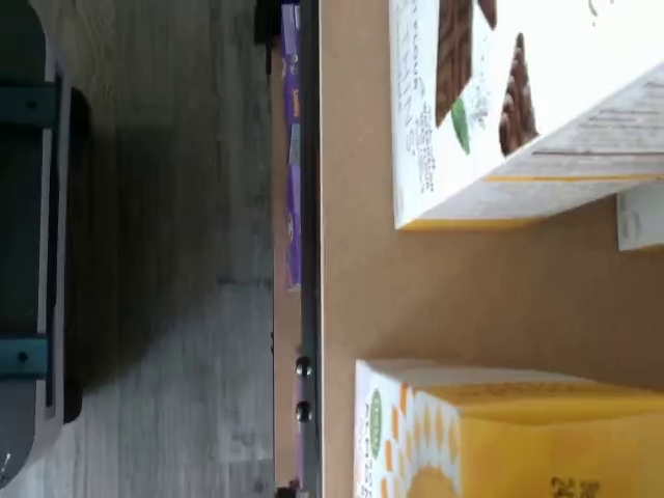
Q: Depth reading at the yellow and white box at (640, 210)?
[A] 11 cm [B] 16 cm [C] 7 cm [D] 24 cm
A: [D]
